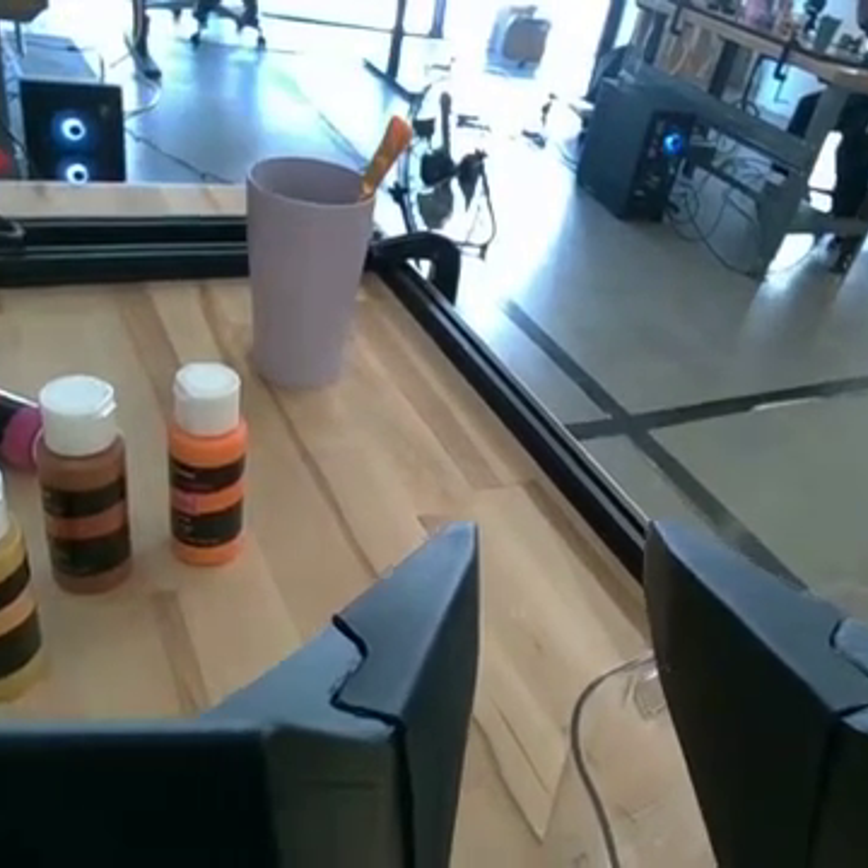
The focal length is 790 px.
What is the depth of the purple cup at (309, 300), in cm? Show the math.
Real size: about 14.4 cm
Endpoints: (309, 157), (309, 386)
Size in the image = 386 - 157 = 229 px
Distance from the camera = focal length * real size / size in the image = 790 * 14.4 / 229 = 49.7 cm
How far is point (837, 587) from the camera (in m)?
1.808
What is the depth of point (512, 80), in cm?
489.8
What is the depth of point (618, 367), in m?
2.420
